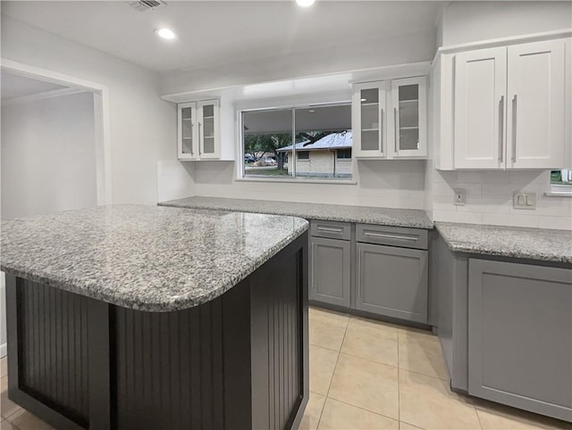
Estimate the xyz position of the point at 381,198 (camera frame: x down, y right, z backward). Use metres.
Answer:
(-0.17, 0.98, -3.19)

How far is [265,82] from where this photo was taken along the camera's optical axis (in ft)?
10.2

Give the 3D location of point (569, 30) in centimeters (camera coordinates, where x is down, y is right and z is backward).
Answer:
(-108, 166, -181)

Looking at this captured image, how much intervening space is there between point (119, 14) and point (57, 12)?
43 centimetres

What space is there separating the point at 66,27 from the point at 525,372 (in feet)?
12.8

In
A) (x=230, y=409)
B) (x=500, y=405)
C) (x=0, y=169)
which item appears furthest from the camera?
(x=0, y=169)

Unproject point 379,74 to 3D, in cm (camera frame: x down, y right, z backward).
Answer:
(-123, 81, -271)

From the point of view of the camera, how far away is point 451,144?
2.11m

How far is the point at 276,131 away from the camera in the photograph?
3.88 meters

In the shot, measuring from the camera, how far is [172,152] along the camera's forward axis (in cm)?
386

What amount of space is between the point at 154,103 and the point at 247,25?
165 cm

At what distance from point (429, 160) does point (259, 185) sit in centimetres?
197

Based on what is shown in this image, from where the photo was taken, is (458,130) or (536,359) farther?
(458,130)

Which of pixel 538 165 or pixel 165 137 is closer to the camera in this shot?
pixel 538 165

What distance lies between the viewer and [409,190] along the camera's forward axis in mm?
3051

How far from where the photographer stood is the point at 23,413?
5.50 ft

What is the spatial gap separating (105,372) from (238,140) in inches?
129

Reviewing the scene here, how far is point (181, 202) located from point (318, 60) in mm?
2153

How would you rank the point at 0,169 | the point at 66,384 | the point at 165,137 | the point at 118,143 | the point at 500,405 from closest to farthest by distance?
the point at 66,384 → the point at 500,405 → the point at 118,143 → the point at 165,137 → the point at 0,169

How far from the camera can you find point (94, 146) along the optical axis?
403 centimetres

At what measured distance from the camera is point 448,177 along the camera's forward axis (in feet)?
7.59

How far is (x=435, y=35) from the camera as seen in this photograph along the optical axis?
8.14 feet

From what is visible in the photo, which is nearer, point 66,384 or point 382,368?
point 66,384
